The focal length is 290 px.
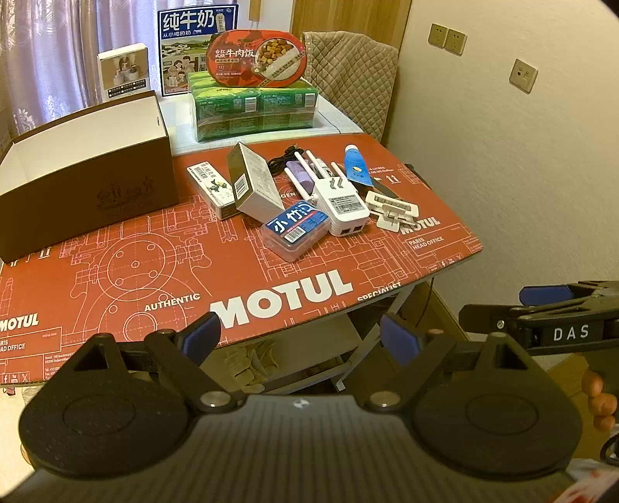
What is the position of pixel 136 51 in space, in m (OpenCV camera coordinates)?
(-0.422, -0.499, 0.525)

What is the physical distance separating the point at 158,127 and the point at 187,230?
0.158 metres

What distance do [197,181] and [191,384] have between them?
407mm

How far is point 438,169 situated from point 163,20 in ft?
3.602

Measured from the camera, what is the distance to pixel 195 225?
395mm

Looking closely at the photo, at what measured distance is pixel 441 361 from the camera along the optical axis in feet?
0.244

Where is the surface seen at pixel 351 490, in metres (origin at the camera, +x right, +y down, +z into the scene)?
(0.008, 0.041, 0.035)

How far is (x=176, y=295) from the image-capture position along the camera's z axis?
31.5 centimetres

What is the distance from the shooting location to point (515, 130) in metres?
0.681

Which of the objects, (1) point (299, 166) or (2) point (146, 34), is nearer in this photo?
(1) point (299, 166)

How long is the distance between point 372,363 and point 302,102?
92.0 centimetres

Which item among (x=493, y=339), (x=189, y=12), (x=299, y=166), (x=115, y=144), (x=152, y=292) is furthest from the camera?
(x=189, y=12)

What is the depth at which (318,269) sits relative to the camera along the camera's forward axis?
0.368 meters

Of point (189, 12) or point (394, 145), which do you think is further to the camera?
point (394, 145)

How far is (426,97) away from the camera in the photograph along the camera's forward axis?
0.960 metres

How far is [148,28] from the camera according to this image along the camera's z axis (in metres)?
1.086

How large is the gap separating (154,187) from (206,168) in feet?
0.331

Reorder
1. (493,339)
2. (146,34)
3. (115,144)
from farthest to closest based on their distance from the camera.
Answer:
(146,34) > (115,144) > (493,339)

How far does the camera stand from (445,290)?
45.82 inches

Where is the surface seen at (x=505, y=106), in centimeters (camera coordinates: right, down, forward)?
(66.2, -45.2, 68.3)

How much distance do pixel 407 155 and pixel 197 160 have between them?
96.2 cm

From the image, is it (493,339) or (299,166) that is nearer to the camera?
(493,339)

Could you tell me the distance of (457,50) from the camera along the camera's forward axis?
74.8 cm
